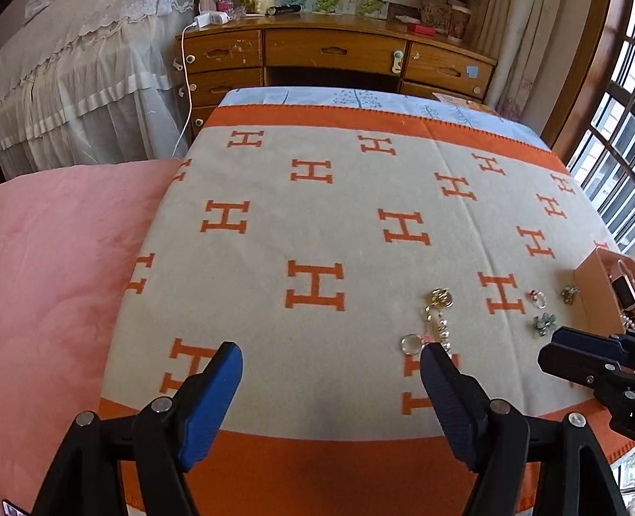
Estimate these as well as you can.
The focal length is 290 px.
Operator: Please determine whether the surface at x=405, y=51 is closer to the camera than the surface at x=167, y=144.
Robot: Yes.
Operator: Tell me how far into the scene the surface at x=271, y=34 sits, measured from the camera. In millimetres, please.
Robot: The surface at x=271, y=34 has a depth from the camera of 784 millimeters.
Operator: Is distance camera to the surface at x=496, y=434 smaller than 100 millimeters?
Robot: Yes.
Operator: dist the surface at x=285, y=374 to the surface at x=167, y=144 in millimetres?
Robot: The vector from the surface at x=285, y=374 to the surface at x=167, y=144 has a length of 1231 millimeters.
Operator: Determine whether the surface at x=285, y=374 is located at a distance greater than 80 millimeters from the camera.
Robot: Yes.
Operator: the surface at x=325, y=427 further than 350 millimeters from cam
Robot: No.
